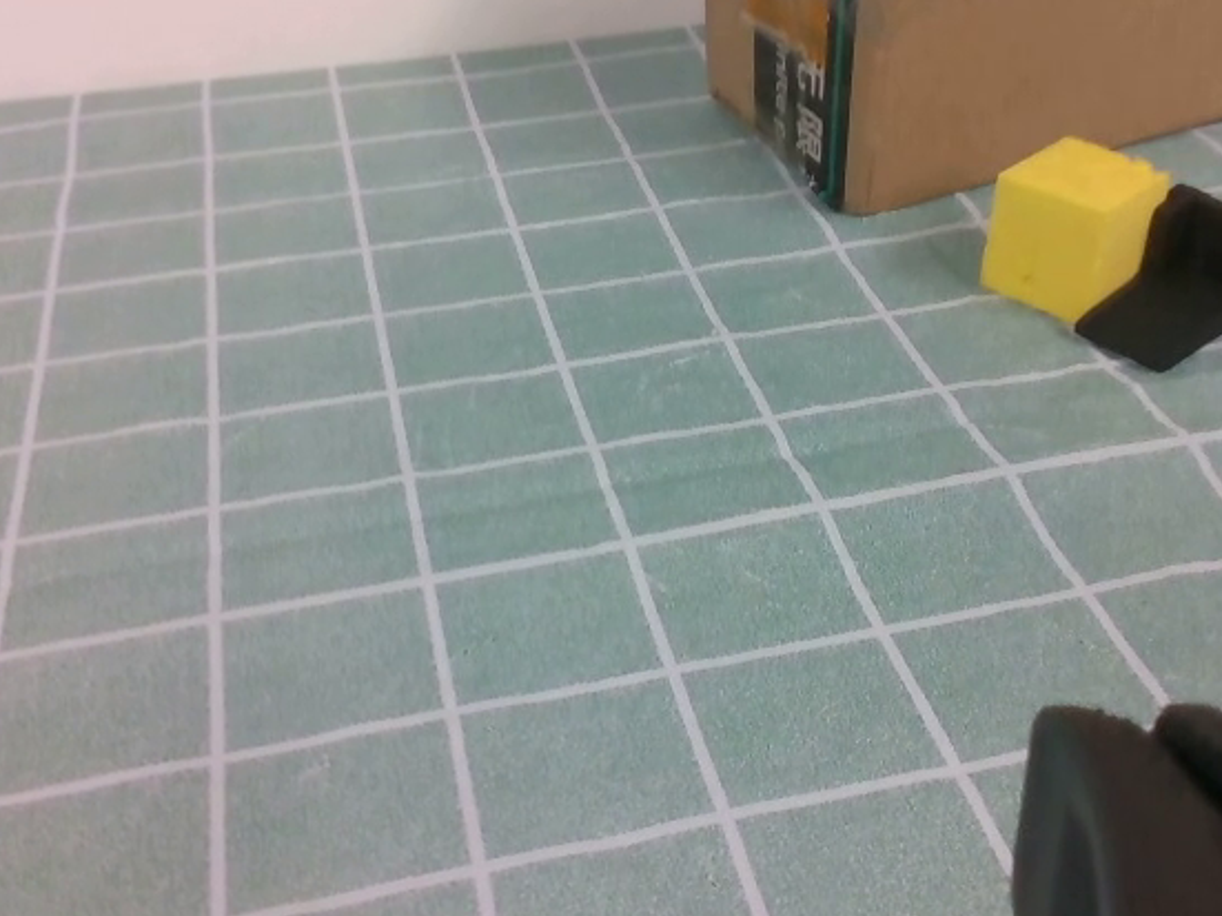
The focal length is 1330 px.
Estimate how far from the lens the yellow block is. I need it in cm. Its depth is about 38.4 centimeters.
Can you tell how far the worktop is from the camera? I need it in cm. The worktop sits about 34.1 centimeters away.
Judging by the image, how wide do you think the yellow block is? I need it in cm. 4.4 centimeters or so.
